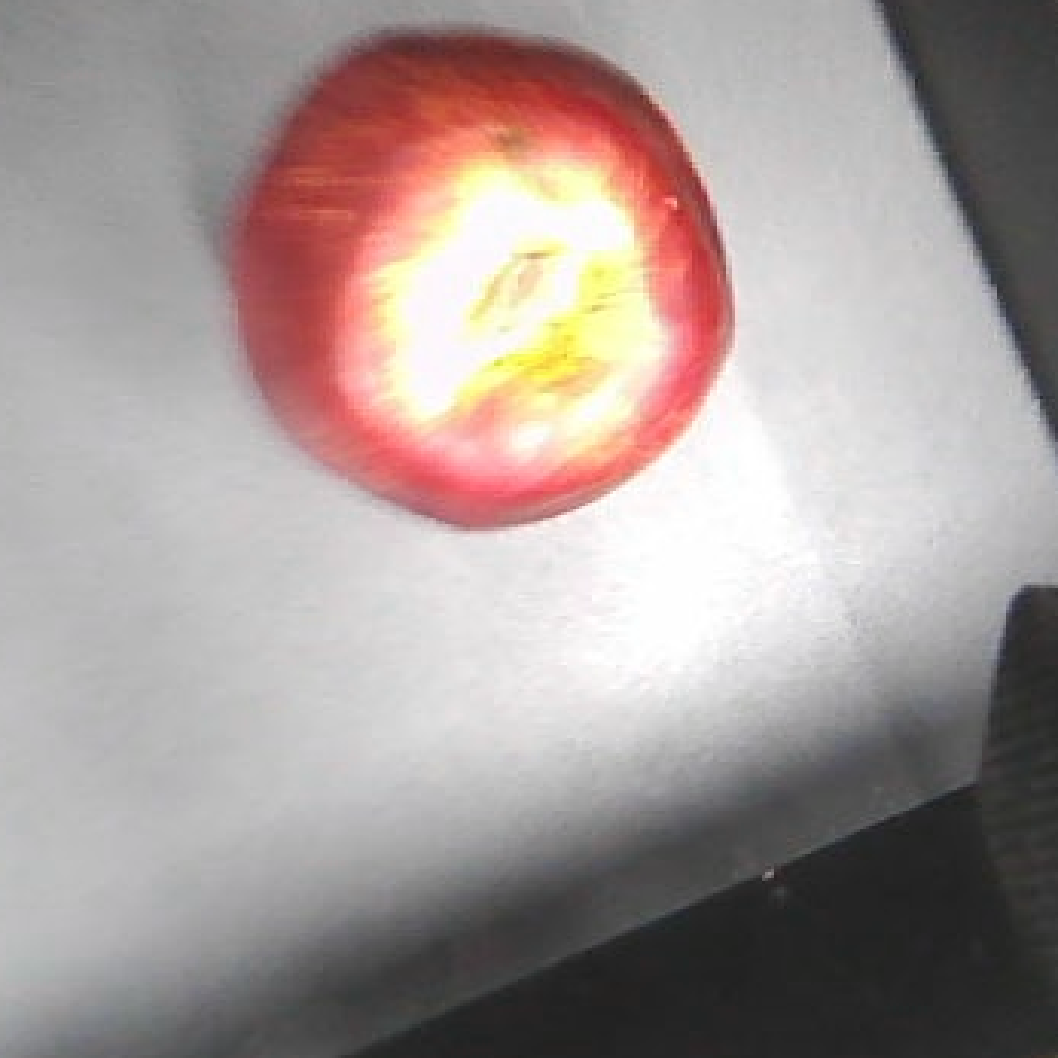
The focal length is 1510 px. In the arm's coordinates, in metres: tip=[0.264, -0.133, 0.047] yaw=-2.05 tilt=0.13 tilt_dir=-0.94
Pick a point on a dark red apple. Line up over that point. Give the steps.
Dark red apple: at (483, 282)
Where the gripper would land: (404, 415)
Offset right in the image ≈ 0.009 m
Offset up in the image ≈ 0.018 m
Image right, in the arm's axes = (cos(yaw), sin(yaw)) = (cos(-2.05), sin(-2.05)) = (-0.461, -0.887)
Image up, in the arm's axes = (-sin(yaw), cos(yaw)) = (0.887, -0.461)
Move = offset right × image right + offset up × image up = 0.009 × (-0.461, -0.887) + 0.018 × (0.887, -0.461) = (0.012, -0.016) m
New position = tip + move = (0.264, -0.133) + (0.012, -0.016) = (0.276, -0.149) m
Distance to move = √(0.012² + (-0.016)²) = 0.02000 m
Lined up before moving (within 0.02 m)? 0.02000 ≥ 0.02, so no
